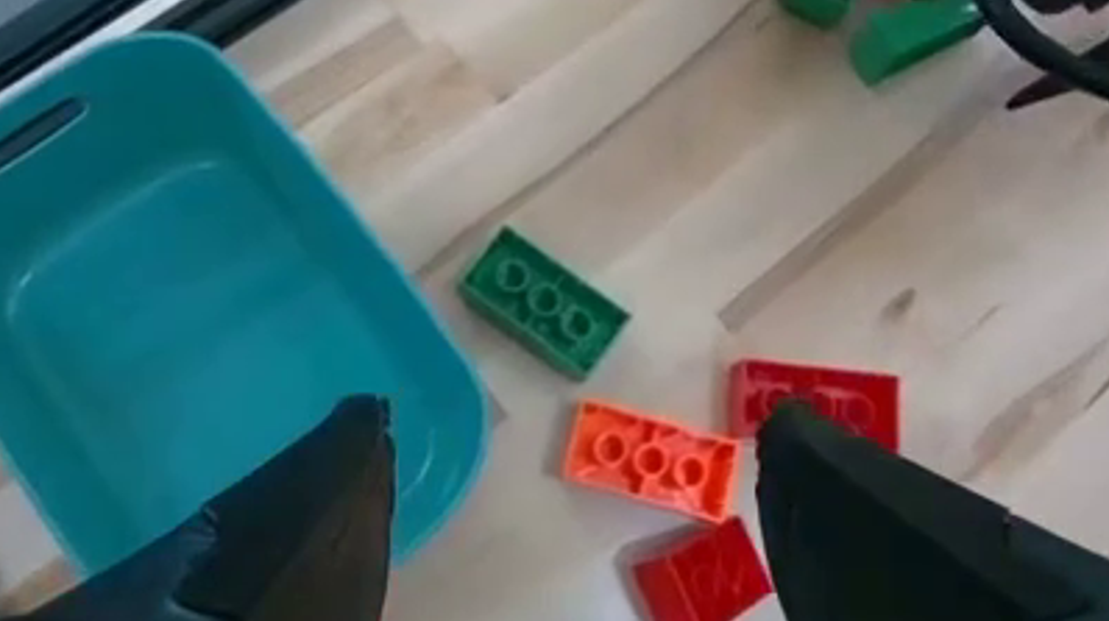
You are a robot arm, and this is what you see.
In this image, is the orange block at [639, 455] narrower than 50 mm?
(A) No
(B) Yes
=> B
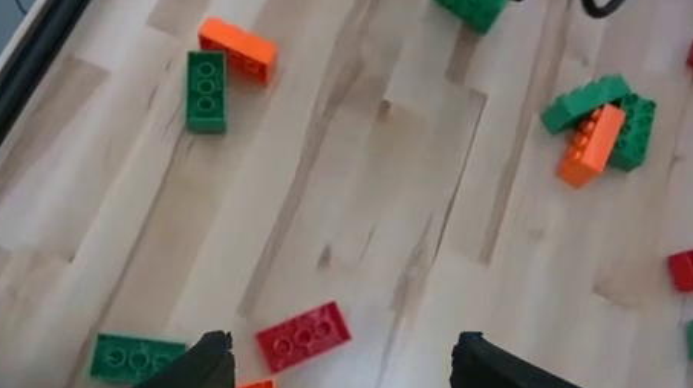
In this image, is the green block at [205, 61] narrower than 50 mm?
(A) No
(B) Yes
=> B
